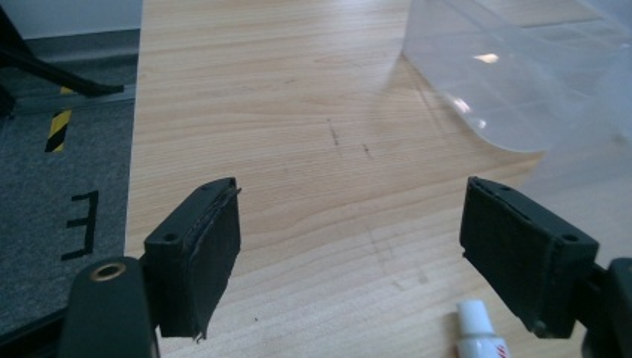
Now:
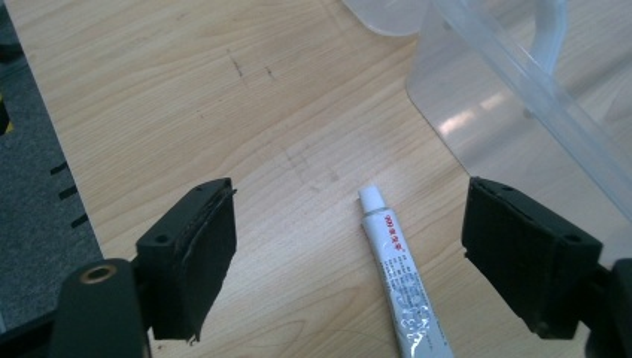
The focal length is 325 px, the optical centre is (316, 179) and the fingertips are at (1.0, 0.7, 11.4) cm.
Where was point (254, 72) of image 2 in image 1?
[350, 145]
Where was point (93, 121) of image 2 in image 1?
[173, 143]
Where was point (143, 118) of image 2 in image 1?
[225, 155]
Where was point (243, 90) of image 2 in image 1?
[336, 158]
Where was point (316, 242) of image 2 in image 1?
[390, 354]
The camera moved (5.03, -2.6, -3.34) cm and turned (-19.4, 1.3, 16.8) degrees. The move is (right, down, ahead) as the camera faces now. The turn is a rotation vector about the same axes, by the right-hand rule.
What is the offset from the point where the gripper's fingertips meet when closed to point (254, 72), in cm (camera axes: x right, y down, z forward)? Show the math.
In image 1: (350, 145)
Lens distortion: small
Corrected for the turn = (350, 145) rotated by (19.4, -1.3, -16.8) degrees = (316, 18)
Parallax in x = 316 - 254 = 62 px
Pixels from centre = 316 - 316 = 0 px
Depth = (focal length × move right - pixels from centre × move ahead) / parallax = (325 × 5.03 - 0 × (-3.34)) / 62 = (1634.75 - 0) / 62 = 1634.75 / 62 = 26.4 cm
Right of the camera = (x - centre x) × depth / focal length = (254 - 316) × 26.4 / 325 = -5.0 cm
Down from the camera = (y - centre y) × depth / focal length = (72 - 179) × 26.4 / 325 = -8.7 cm
Offset = (right, down, depth) - fingertips = (-5.0, -8.7, 26.4) - (1.0, 0.7, 11.4) = (-6.0, -9.4, 15.0) cm
Would closing now pinch that exact spot? no
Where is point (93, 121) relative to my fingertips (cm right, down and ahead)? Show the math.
In image 1: (173, 143)
Lens distortion: small
Corrected for the turn = (173, 143) rotated by (19.4, -1.3, -16.8) degrees = (131, 74)
Parallax in y = 74 - 121 = -47 px
Pixels from centre = 74 - 179 = -105 px
Depth = (focal length × move down - pixels from centre × move ahead) / parallax = (325 × (-2.6) - (-105) × (-3.34)) / (-47) = (-845 - 350.7) / (-47) = -1195.7 / (-47) = 25.4 cm
Right of the camera ≈ -17.6 cm
Down from the camera ≈ -4.6 cm
Offset = (right, down, depth) - fingertips = (-17.6, -4.6, 25.4) - (1.0, 0.7, 11.4) = (-18.6, -5.3, 14.0) cm
Would closing now pinch that exact spot? no
